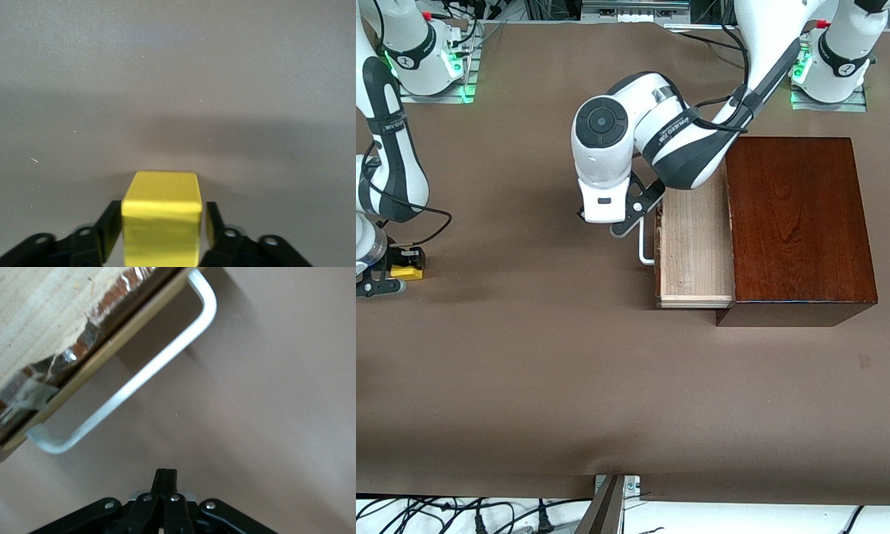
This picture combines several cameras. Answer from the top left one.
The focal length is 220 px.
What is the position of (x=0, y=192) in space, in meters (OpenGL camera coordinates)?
(-0.151, -0.049, -0.179)

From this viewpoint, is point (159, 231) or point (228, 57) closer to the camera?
point (159, 231)

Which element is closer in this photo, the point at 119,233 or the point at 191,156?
the point at 119,233

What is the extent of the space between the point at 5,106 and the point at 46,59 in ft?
0.161

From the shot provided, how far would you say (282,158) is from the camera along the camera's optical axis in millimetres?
177

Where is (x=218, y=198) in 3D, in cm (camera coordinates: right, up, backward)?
(3.3, -5.5, -18.4)

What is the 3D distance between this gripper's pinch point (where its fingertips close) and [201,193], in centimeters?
3.6

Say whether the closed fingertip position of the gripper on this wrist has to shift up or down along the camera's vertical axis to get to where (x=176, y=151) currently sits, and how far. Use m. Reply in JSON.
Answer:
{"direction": "up", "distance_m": 0.046}

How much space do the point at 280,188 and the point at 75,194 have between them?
17.4 centimetres

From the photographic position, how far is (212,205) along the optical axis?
14.4 centimetres

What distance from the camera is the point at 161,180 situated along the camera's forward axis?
16.2 centimetres

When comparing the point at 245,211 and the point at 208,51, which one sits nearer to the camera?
the point at 208,51

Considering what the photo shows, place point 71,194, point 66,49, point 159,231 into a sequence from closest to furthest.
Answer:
point 159,231 < point 66,49 < point 71,194

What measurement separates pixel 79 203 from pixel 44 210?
32mm

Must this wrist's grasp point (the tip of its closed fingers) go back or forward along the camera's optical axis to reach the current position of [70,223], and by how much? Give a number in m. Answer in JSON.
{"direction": "forward", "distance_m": 0.023}

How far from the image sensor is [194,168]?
0.582 feet

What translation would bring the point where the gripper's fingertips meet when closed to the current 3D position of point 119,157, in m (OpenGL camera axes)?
(-0.037, 0.041, -0.010)

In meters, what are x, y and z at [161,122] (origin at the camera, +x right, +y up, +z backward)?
(-0.014, 0.009, -0.168)

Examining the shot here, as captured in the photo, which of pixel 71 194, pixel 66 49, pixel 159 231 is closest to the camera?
pixel 159 231

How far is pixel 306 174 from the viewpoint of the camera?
0.593 ft

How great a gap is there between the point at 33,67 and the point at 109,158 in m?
0.088

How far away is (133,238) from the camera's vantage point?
133mm

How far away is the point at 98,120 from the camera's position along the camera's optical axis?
16.7cm

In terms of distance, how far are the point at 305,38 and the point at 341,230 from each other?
0.171 m

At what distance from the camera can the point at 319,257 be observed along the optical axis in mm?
200

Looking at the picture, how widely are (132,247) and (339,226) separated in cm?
18.4

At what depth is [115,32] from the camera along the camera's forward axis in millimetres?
153
